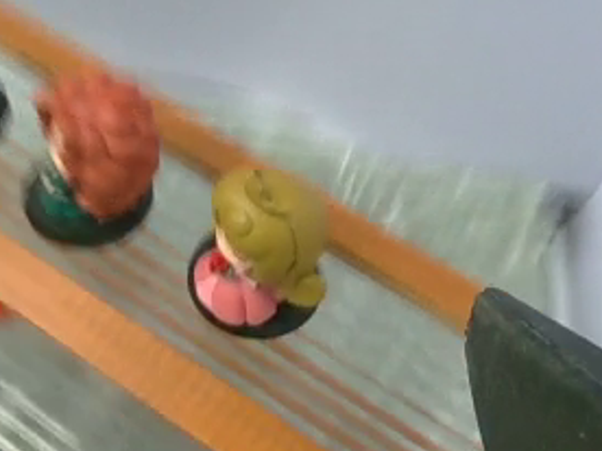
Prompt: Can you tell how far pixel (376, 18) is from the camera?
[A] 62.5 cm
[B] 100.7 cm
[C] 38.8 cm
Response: A

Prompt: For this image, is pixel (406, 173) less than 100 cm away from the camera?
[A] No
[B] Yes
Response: B

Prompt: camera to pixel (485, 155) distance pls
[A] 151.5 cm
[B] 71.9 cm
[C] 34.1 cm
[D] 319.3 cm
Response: B

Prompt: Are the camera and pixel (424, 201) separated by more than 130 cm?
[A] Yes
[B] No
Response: B

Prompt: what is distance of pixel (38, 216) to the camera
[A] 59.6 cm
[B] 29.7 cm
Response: B

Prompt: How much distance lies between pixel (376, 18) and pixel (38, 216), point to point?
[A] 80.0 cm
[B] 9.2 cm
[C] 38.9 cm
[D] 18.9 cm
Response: C

